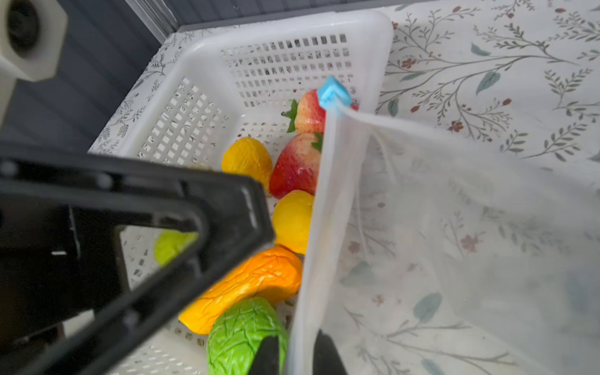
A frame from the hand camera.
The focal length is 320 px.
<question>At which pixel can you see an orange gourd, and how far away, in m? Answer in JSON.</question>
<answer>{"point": [252, 284], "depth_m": 0.272}</answer>
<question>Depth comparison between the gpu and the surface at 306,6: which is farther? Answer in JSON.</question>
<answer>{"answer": null}</answer>
